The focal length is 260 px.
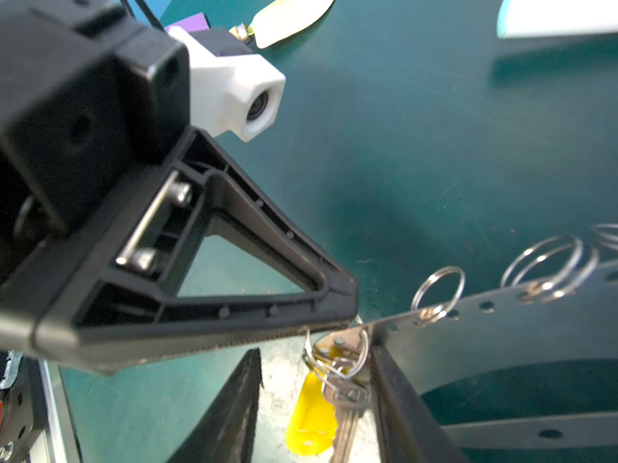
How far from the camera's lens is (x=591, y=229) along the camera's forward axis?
0.119 metres

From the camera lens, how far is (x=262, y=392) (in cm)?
17.2

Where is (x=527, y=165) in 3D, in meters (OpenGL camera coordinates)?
(0.118, 0.034, -0.137)

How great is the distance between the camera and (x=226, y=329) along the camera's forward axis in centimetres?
7.5

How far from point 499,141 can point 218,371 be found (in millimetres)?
229

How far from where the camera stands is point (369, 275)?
16.1 centimetres

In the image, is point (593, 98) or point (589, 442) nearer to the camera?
point (589, 442)

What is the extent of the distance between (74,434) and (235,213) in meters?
0.289

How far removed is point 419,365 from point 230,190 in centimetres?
9.6

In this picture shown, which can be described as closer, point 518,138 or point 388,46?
point 518,138

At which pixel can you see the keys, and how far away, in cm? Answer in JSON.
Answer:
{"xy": [340, 383], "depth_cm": 10.6}

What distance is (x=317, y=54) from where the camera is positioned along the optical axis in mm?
237

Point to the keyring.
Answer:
(455,296)

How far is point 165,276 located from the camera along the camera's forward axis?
0.072 metres

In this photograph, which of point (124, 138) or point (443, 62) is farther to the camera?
point (443, 62)

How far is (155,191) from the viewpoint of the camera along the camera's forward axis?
0.247 feet

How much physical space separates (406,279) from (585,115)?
123 mm

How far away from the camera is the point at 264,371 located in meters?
0.175

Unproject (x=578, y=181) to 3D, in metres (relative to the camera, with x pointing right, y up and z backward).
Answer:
(0.134, 0.023, -0.125)
